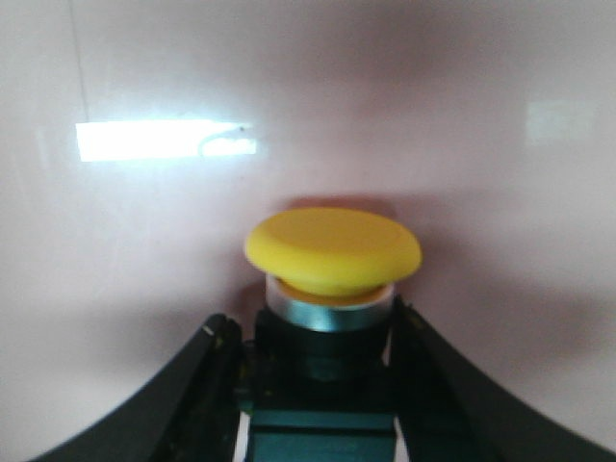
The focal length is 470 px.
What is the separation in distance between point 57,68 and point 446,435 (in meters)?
0.12

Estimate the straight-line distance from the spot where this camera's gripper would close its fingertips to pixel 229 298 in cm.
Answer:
3.2

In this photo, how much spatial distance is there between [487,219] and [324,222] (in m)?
0.05

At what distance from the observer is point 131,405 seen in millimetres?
76

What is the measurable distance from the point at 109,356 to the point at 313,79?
9.7cm

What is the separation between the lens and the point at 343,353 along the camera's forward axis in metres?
0.10

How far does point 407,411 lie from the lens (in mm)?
98

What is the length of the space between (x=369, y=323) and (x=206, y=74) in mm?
73

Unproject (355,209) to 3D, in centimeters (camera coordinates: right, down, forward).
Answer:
(1.4, -0.3, 13.1)

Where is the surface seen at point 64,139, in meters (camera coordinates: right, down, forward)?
(-0.062, -0.021, 0.123)

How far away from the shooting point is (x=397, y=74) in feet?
0.40

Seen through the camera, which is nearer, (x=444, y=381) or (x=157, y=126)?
(x=444, y=381)

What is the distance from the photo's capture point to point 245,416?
0.12m

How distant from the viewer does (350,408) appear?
0.10m

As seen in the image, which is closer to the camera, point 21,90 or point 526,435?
point 526,435

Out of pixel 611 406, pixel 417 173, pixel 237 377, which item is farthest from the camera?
pixel 611 406

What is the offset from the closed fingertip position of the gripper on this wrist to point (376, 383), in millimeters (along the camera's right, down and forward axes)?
(13, 5, -9)

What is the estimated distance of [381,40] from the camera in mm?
120

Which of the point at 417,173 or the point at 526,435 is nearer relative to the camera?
the point at 526,435

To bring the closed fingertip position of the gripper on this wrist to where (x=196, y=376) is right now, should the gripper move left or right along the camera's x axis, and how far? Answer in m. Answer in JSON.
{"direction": "left", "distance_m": 0.022}

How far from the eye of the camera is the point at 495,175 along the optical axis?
130 mm

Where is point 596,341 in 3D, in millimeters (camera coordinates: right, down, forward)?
(87, 36, 144)

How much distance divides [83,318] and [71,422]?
34 mm

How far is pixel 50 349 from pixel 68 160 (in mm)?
55

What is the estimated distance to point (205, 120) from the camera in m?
0.12

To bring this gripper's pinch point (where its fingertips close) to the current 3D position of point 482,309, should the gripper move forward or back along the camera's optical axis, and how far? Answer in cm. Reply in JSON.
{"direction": "forward", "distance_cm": 2.3}

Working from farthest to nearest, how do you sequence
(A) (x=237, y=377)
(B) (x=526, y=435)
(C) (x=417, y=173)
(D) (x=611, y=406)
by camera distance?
(D) (x=611, y=406)
(C) (x=417, y=173)
(A) (x=237, y=377)
(B) (x=526, y=435)
